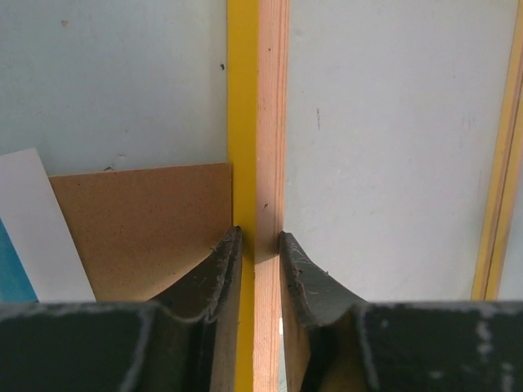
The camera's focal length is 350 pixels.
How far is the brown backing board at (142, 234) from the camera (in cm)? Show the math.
Physical size ≈ 5.5 cm
Opposite edges: (74, 239), (226, 228)
Size in the image = √((226 - 74)² + (239 - 228)²) = 152 px
Distance = focal length × physical size / size in the image = 350 × 5.5 / 152 = 12.7 cm
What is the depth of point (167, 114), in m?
0.126
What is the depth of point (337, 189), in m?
0.197
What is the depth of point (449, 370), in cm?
3.1
